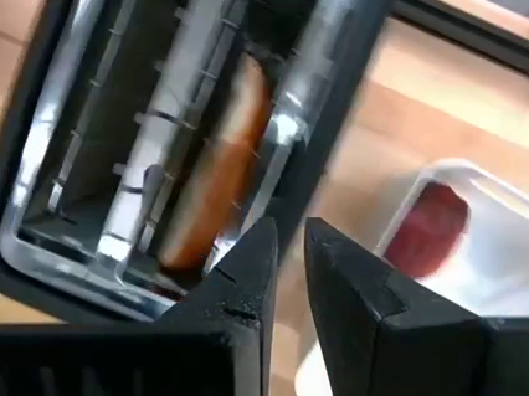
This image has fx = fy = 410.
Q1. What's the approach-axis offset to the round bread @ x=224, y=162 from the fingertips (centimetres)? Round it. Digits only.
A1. 6

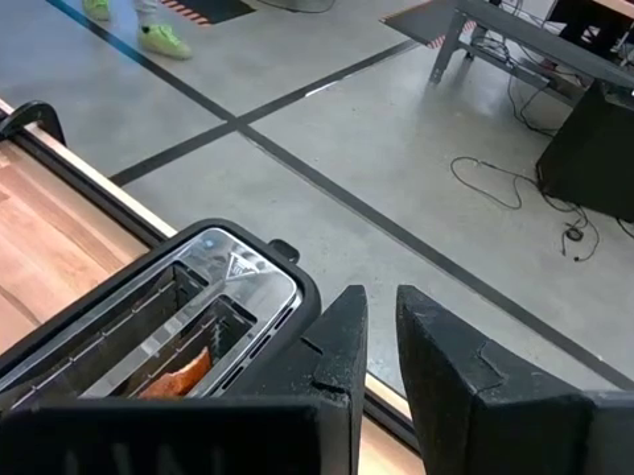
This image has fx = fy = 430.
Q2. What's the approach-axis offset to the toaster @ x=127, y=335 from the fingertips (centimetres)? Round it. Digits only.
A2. 16

